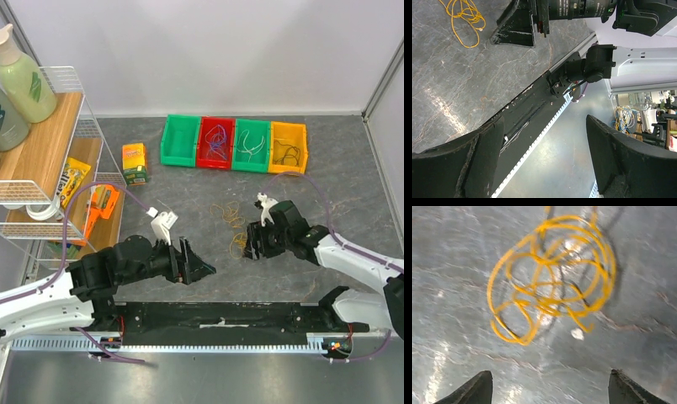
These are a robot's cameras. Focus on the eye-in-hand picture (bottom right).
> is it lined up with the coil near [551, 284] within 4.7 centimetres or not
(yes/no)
Yes.
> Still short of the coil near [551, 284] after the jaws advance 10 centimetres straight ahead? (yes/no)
No.
